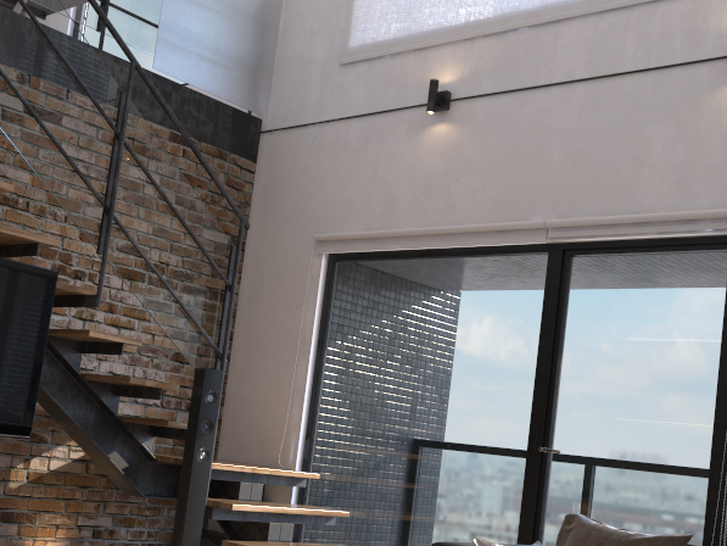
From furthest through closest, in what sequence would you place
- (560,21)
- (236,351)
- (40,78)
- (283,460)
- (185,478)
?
(236,351) > (283,460) > (560,21) > (185,478) > (40,78)

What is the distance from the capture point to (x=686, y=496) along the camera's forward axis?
4.78 meters

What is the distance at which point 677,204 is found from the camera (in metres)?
5.03

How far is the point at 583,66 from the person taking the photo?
5.54 meters

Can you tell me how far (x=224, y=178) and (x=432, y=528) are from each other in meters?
2.61

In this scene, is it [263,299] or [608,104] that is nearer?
[608,104]

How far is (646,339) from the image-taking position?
5.08 m

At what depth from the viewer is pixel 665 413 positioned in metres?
4.93

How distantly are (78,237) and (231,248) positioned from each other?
1.01 meters

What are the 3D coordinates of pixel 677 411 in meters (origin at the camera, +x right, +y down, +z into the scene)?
(1.43, 0.63, 4.90)

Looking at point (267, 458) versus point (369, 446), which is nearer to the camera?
point (369, 446)

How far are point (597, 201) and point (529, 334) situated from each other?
29.2 inches

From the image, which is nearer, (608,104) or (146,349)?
(608,104)

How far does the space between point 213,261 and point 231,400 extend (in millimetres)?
1544

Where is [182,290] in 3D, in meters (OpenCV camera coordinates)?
(-0.90, 0.09, 5.34)

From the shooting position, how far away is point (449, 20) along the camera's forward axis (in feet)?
20.3

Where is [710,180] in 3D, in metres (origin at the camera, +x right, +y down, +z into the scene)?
(1.57, -0.41, 4.95)

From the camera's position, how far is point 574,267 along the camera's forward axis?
17.8 feet

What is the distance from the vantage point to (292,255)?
6653mm

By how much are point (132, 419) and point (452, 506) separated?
1722 mm

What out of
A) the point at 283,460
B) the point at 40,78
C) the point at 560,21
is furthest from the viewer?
the point at 283,460

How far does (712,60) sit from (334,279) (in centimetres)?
248

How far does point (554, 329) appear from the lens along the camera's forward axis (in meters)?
5.39
